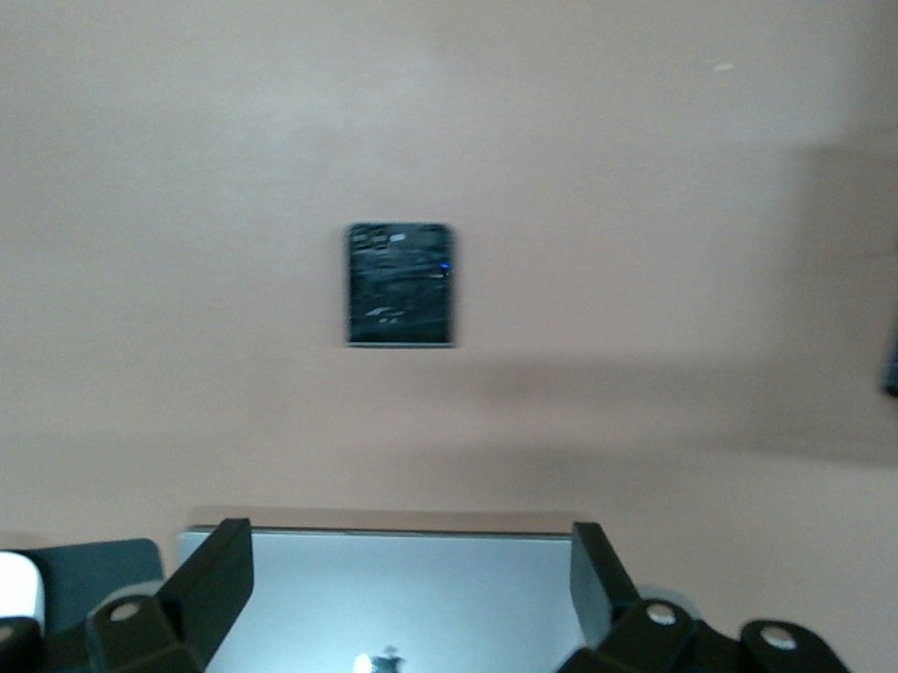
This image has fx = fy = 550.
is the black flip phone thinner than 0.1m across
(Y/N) Y
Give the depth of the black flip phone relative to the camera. The depth is 0.372m.
